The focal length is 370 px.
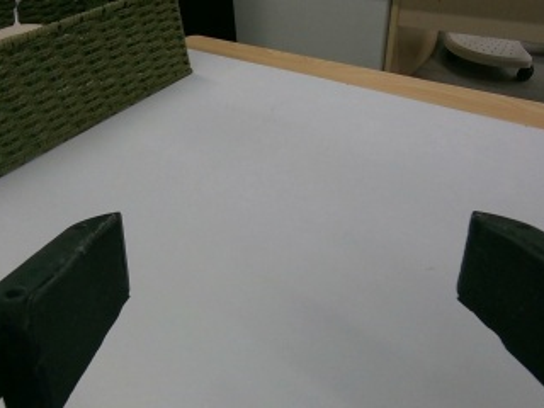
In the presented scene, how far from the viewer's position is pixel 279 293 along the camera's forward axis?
25.8 centimetres

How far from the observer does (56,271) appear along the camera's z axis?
64 millimetres

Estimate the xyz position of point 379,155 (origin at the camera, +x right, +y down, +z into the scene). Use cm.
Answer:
(10.4, -4.7, 36.3)

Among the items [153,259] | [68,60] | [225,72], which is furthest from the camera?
[225,72]

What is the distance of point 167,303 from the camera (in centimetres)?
25.8

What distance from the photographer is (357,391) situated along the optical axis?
0.208 meters

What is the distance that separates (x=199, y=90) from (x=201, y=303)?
1.095 ft

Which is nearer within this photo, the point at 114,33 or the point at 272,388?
the point at 272,388

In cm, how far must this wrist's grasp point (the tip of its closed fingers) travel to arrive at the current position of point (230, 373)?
14.6

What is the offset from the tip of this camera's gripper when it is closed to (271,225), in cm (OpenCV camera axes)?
(-0.6, 1.1, 19.4)

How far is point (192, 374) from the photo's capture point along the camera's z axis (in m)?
0.220

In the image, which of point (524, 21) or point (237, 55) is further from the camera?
point (524, 21)

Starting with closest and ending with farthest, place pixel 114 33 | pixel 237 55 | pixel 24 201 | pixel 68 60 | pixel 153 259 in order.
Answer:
pixel 153 259 < pixel 24 201 < pixel 68 60 < pixel 114 33 < pixel 237 55

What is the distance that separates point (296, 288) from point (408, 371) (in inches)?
3.36

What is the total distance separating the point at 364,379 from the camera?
0.212 m

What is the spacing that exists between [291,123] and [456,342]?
27.7 cm

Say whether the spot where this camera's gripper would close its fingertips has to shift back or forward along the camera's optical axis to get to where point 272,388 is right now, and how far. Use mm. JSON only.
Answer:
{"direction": "forward", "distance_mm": 99}

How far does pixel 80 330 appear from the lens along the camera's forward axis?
70mm

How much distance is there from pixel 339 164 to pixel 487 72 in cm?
175.9

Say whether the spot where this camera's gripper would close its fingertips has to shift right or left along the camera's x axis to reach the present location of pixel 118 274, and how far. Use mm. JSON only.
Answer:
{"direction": "left", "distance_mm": 41}

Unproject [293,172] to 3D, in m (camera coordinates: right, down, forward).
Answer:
(0.020, -0.030, 0.354)

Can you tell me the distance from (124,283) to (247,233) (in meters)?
0.213

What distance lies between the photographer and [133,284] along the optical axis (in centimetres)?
27.2

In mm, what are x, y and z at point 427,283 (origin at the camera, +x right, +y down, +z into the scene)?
(106, 54, 255)

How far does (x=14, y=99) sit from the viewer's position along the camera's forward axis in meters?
0.370

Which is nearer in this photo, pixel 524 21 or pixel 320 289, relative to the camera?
pixel 320 289

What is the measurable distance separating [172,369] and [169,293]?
0.186 feet
